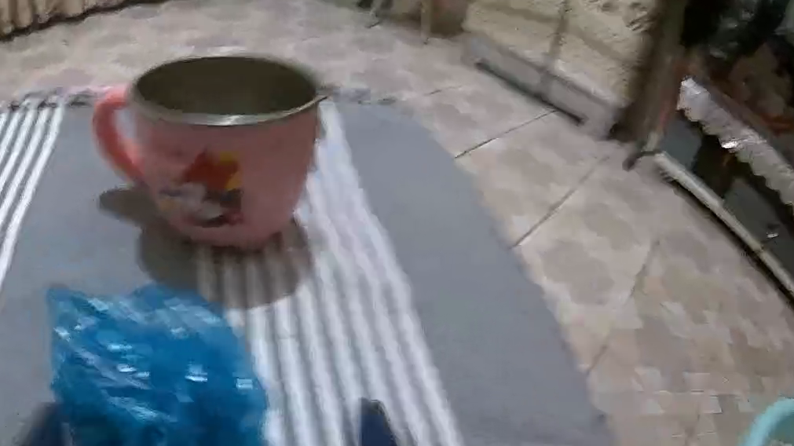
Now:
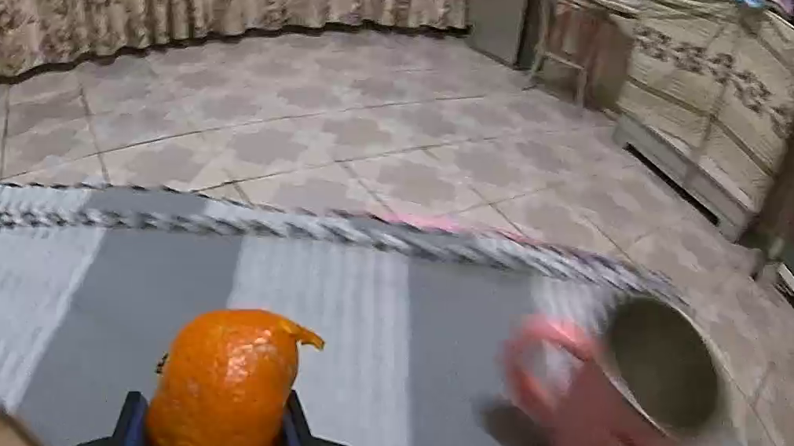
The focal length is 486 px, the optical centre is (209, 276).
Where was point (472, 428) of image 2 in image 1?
[90, 209]
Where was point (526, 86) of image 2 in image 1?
[370, 24]
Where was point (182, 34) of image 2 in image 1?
[26, 21]
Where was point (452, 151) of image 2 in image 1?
hidden
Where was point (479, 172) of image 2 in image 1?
hidden
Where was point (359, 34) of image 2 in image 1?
out of view
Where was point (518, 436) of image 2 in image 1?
[129, 210]
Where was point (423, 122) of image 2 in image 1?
hidden
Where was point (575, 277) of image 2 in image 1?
hidden
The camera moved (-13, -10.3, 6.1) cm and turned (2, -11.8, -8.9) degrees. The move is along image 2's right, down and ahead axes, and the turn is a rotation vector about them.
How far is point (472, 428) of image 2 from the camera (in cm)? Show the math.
In image 1: (90, 209)
Lens distortion: too large to triangulate
Depth ≈ 19.2 cm
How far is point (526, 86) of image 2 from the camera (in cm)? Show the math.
In image 1: (370, 24)
Lens distortion: too large to triangulate
Depth ≈ 180.8 cm
